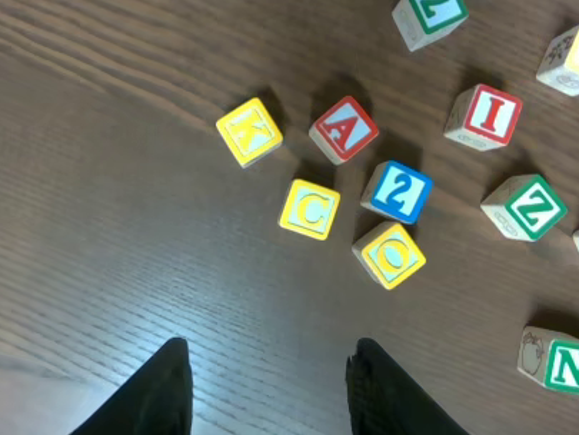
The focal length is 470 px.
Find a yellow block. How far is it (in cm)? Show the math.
Position in the image: (249, 129)
Opposite edges: (236, 110), (264, 155)
Apparent span = sqrt((264 - 236)^2 + (155 - 110)^2) = 53 px
Actual span: about 3.1 cm
Distance = focal length * actual span / apparent span = 470 * 3.1 / 53 = 27.5 cm
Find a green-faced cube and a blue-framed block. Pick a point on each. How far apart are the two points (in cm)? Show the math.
Green-faced cube: at (525, 208), depth: about 27.7 cm
Blue-framed block: at (385, 201), depth: about 27.5 cm
Gap across the image: about 8.5 cm
Depth gap = 27.7 - 27.5 = 0.2 cm
Distance = sqrt(gap across the image^2 + depth gap^2) = sqrt(8.5^2 + 0.2^2) = 8.5 cm
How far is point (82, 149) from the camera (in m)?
0.302
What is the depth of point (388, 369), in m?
0.078
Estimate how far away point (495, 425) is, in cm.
30.6
